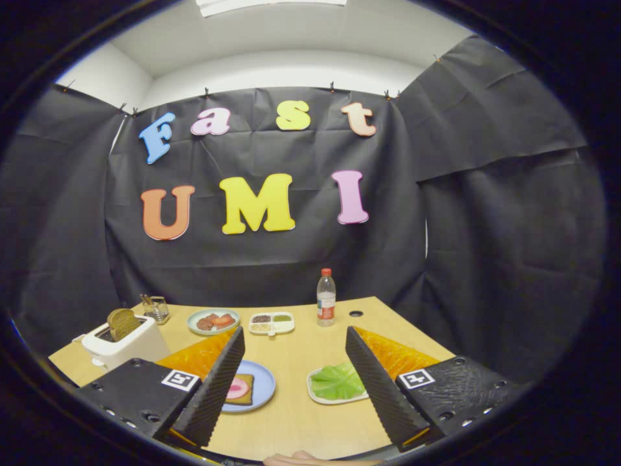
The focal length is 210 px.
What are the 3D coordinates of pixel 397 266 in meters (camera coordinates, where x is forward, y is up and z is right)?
(1.061, -0.210, 0.478)

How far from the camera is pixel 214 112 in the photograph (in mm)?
926

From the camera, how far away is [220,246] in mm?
952

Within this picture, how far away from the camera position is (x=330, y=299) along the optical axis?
659mm

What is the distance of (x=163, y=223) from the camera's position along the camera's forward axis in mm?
884

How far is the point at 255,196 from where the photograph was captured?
38.90 inches

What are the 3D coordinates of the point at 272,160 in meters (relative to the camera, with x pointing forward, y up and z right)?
(0.998, 0.425, -0.190)

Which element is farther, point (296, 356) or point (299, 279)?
point (299, 279)

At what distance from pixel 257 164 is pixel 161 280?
0.865m

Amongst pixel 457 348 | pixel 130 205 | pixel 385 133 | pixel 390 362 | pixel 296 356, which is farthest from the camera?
pixel 385 133

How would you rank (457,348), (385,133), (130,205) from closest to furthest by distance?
(457,348) < (130,205) < (385,133)

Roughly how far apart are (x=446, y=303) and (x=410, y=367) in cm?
106.4

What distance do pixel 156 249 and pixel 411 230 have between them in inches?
53.65

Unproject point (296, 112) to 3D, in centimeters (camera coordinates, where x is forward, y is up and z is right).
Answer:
(101.4, 79.8, -7.1)

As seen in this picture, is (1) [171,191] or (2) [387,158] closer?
(1) [171,191]

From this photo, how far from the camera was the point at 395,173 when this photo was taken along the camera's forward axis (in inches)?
41.53

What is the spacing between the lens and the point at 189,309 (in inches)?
29.63

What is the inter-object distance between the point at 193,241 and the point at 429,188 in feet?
4.238

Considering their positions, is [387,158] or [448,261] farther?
[387,158]

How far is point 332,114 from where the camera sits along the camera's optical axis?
3.433ft

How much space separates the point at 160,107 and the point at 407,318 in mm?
2225

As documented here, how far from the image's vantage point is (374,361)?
0.087 metres

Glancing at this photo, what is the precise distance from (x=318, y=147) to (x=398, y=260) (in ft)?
2.701
